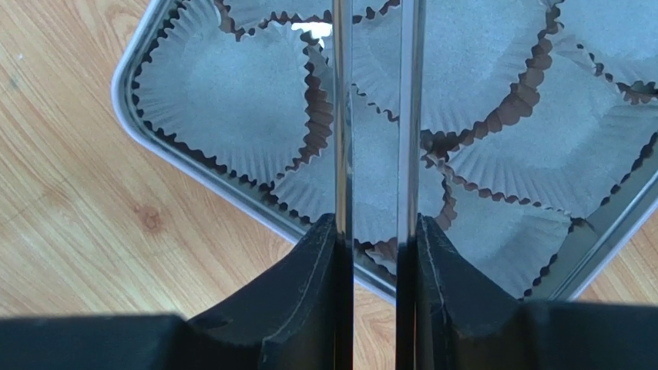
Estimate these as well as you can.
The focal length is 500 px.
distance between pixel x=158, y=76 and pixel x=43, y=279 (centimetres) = 14
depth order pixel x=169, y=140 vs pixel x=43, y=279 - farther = pixel x=43, y=279
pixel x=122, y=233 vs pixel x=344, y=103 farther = pixel x=122, y=233
